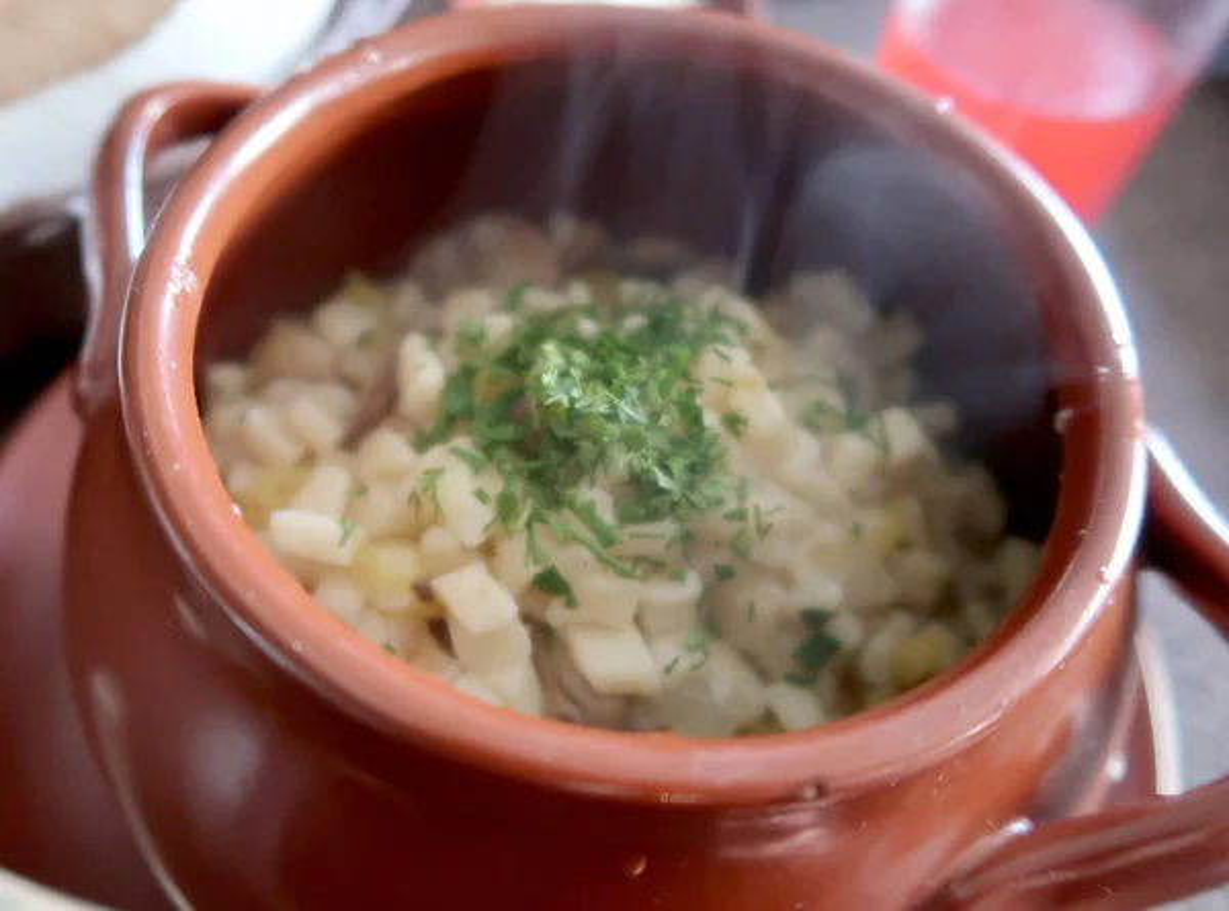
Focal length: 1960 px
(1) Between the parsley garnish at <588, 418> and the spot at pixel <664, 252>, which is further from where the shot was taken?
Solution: The spot at pixel <664, 252>.
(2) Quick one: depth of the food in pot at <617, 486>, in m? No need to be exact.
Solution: 0.25 m.
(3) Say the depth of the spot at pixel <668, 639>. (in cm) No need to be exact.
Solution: 24 cm.
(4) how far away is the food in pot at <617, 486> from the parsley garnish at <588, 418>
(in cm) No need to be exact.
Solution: 1 cm.
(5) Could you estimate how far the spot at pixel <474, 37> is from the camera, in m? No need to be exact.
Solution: 0.26 m.
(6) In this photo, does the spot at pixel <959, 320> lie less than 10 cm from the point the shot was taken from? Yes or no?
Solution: No.
